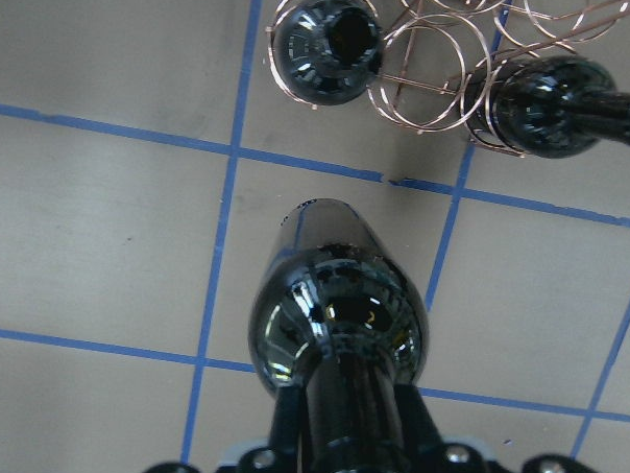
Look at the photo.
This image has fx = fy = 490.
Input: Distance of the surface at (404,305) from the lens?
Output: around 186 mm
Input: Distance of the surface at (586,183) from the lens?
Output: around 522 mm
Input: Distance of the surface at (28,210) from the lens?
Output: around 491 mm
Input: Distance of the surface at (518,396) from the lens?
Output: around 588 mm
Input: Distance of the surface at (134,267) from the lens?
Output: around 514 mm
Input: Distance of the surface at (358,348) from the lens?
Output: around 159 mm
